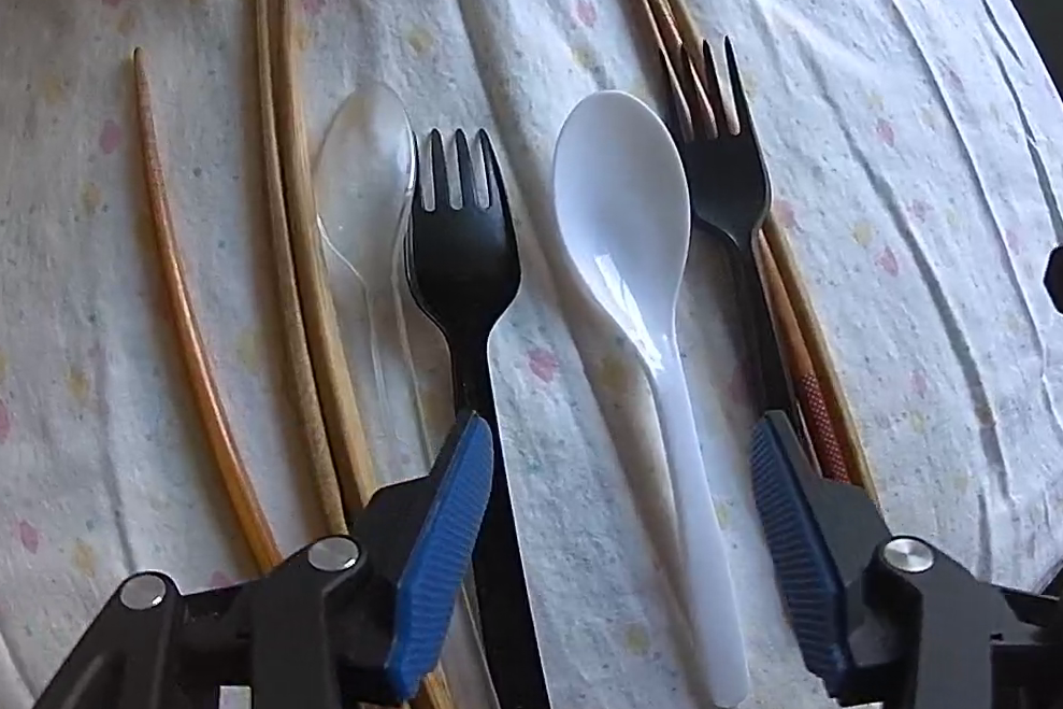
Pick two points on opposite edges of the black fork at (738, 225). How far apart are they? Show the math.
Real span ≈ 10.5 cm
Edges: (695, 65), (789, 415)
Span in pixels = √((789 - 695)² + (415 - 65)²) = 362 px
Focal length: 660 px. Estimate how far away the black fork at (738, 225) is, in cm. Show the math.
Distance from the camera = focal length · real span / span in pixels = 660 · 10.5 / 362 = 19.1 cm
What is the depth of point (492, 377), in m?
0.154
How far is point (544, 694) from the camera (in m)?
0.136
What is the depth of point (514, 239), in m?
0.160
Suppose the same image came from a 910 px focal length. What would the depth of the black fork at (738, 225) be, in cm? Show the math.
Distance from the camera = focal length · real span / span in pixels = 910 · 10.5 / 362 = 26.4 cm
